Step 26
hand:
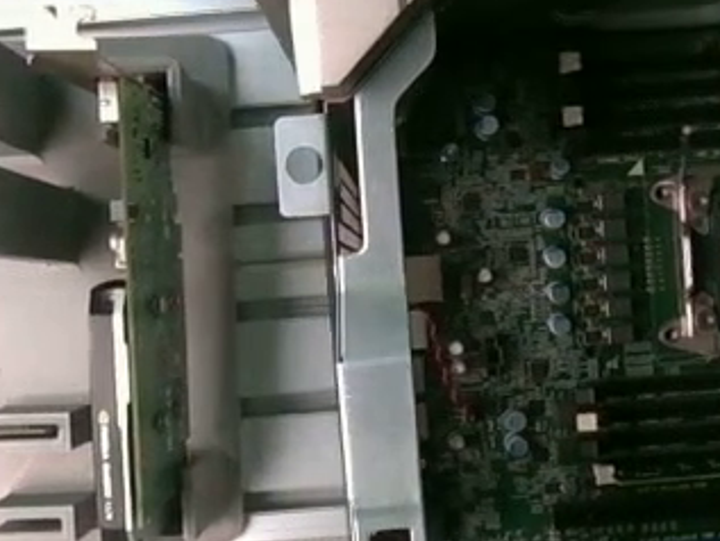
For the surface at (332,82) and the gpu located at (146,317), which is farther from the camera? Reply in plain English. Of the surface at (332,82) and the gpu located at (146,317), the more remote from the camera is the gpu located at (146,317).
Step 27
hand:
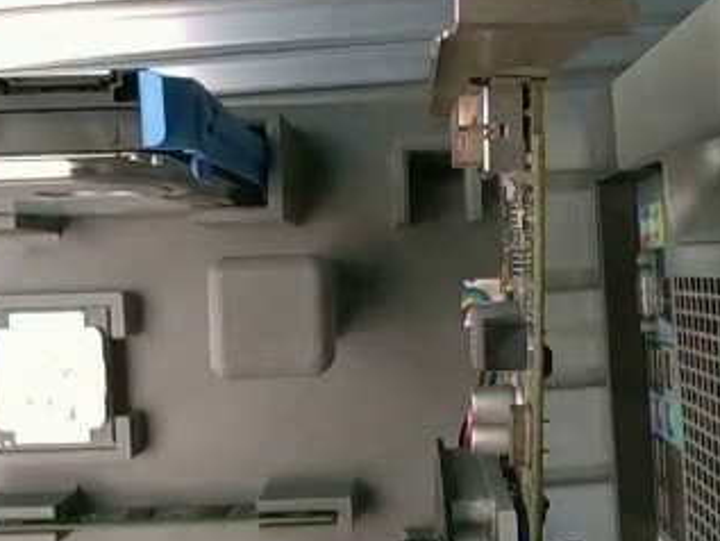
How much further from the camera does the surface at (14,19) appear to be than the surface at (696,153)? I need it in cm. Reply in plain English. Relative to the camera, the surface at (14,19) is deeper than the surface at (696,153) by 11 cm.
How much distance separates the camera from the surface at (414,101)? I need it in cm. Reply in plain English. The distance between the camera and the surface at (414,101) comes out to 35 cm.
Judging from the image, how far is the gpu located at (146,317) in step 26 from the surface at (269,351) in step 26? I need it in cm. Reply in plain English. A straight line from the gpu located at (146,317) in step 26 to the surface at (269,351) in step 26 would be 8 cm long.
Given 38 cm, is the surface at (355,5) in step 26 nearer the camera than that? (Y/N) Y
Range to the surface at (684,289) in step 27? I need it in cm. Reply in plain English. The camera is separated from the surface at (684,289) in step 27 by 28 cm.
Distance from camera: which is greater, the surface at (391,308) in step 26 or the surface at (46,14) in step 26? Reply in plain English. Ranking the surface at (391,308) in step 26 and the surface at (46,14) in step 26 by depth, the farther comes out as the surface at (46,14) in step 26.
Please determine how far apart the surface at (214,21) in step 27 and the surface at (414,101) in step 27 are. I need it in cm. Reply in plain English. Taking depth into account, the surface at (214,21) in step 27 and the surface at (414,101) in step 27 are 9 cm apart.
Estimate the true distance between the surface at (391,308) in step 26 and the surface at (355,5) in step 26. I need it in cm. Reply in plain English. The direct distance between the surface at (391,308) in step 26 and the surface at (355,5) in step 26 works out to 7 cm.
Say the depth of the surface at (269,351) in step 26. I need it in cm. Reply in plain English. The camera is separated from the surface at (269,351) in step 26 by 37 cm.
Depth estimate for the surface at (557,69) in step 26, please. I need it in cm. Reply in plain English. The z-distance from the camera to the surface at (557,69) in step 26 is 34 cm.
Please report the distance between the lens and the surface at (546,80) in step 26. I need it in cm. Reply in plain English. The depth of the surface at (546,80) in step 26 is 35 cm.
